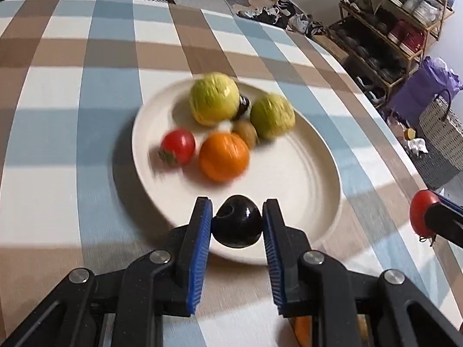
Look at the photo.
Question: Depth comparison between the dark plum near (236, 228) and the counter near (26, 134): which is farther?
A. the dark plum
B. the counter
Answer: B.

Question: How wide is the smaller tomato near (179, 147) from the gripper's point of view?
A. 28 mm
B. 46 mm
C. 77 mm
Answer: A.

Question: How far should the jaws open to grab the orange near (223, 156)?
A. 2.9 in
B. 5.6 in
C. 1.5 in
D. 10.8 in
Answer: C.

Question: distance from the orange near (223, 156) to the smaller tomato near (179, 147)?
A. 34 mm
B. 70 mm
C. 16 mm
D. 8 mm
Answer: A.

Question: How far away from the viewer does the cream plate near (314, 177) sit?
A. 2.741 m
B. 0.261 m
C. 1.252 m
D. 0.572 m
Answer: B.

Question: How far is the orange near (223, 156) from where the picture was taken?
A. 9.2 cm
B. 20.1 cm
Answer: B.

